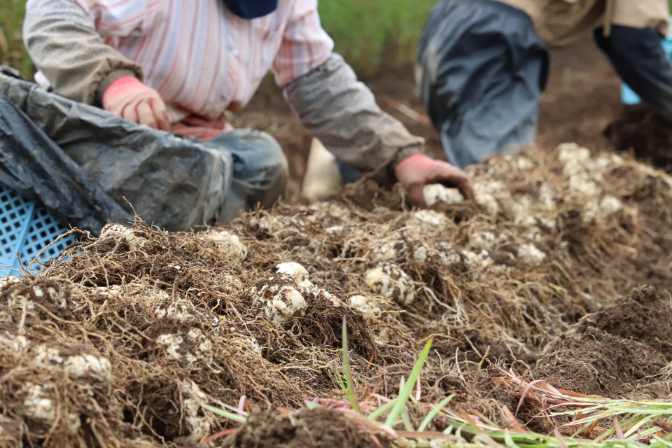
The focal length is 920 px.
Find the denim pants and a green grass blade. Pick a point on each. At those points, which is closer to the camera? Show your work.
Denim pants: pixel (252, 171), depth ≈ 183.8 cm
Green grass blade: pixel (347, 369), depth ≈ 115.7 cm
Compare the depths: 115.7 < 183.8
Closer to the camera: green grass blade
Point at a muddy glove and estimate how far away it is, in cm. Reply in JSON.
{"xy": [430, 175], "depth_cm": 183.5}
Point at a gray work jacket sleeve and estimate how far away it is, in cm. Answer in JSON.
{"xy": [351, 120], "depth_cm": 189.0}
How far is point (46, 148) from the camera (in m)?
1.524
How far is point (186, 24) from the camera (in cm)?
169.6
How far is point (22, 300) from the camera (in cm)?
118.4
